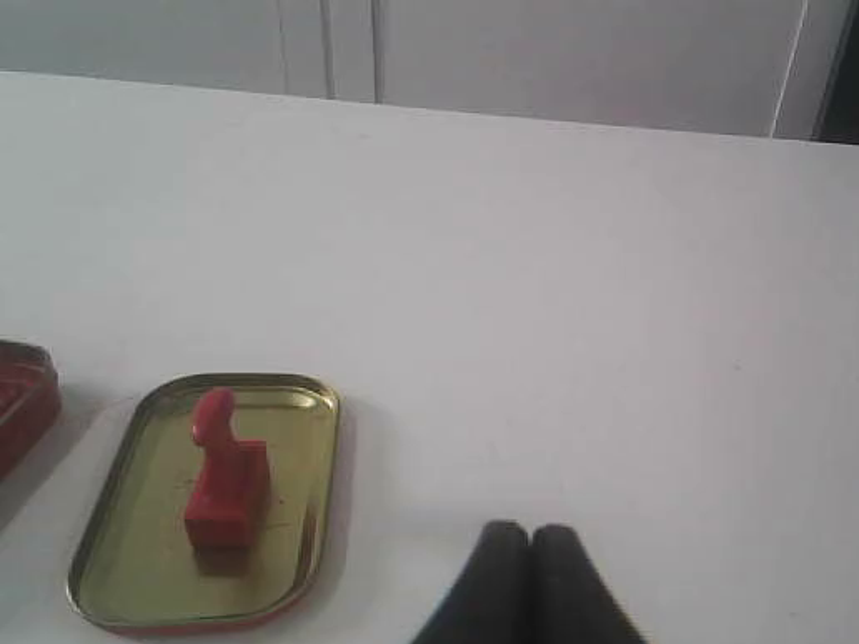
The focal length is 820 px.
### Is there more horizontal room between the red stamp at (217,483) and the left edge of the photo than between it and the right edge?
no

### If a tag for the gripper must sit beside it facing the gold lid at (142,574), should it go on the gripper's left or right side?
left

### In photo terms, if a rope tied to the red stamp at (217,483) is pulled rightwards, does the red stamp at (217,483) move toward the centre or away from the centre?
toward the centre

